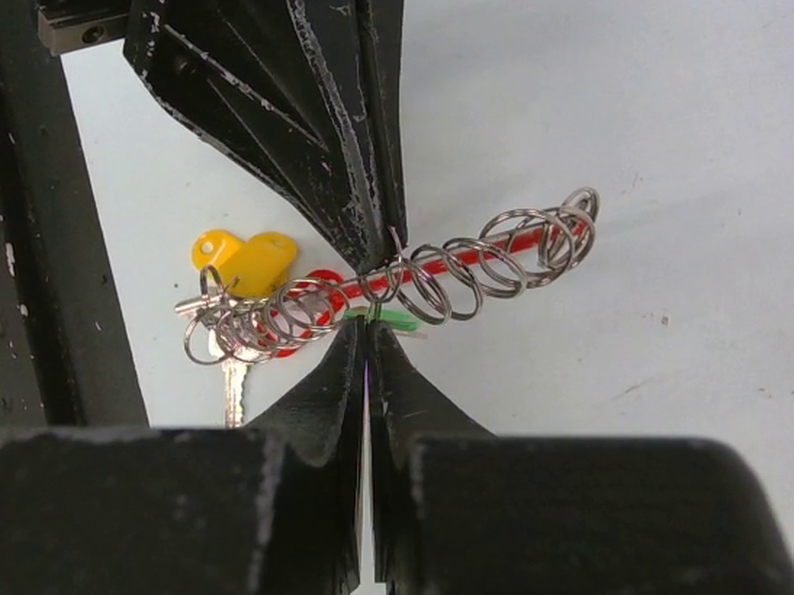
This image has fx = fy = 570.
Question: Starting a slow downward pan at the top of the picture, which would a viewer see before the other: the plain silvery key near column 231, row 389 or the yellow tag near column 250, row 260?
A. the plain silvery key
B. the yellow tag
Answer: B

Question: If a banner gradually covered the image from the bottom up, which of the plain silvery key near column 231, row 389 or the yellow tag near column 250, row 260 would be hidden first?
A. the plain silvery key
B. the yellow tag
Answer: A

